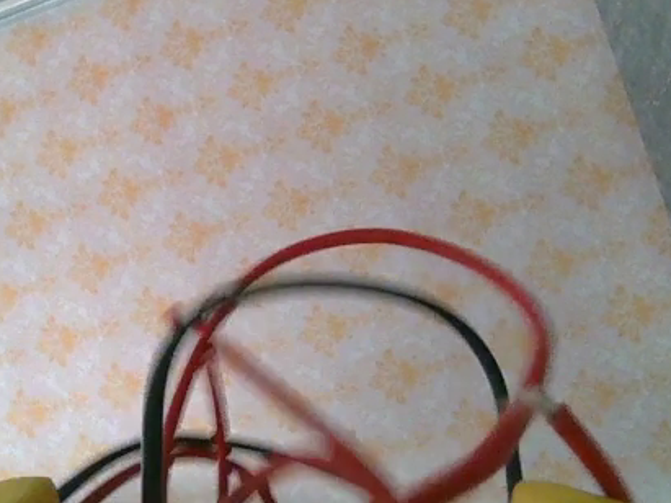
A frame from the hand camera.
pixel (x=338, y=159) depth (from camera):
0.708 m.
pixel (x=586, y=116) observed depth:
0.690 m.
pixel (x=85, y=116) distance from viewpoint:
0.733 m.
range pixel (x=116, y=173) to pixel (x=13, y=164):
0.133 m.
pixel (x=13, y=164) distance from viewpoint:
0.738 m.
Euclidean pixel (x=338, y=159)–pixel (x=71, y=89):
0.330 m.
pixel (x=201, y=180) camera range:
0.719 m.
